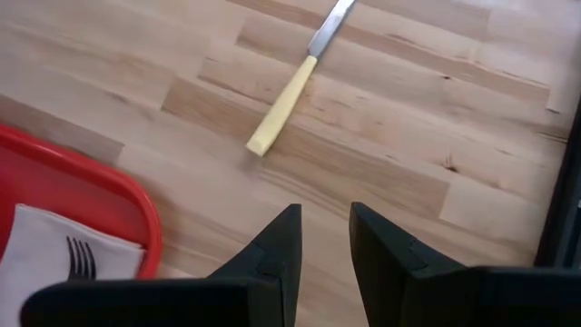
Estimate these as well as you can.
Question: how far is the yellow-handled knife located at (x=290, y=94) in front of gripper along the direction its pointing
(1) 10 centimeters
(2) 64 centimeters
(3) 19 centimeters
(4) 35 centimeters
Answer: 3

Question: In the gripper's frame, what is the left/right and up/down move toward the yellow-handled knife located at (x=290, y=94)? Measure in centimeters.
Answer: Left 2 centimeters; up 2 centimeters

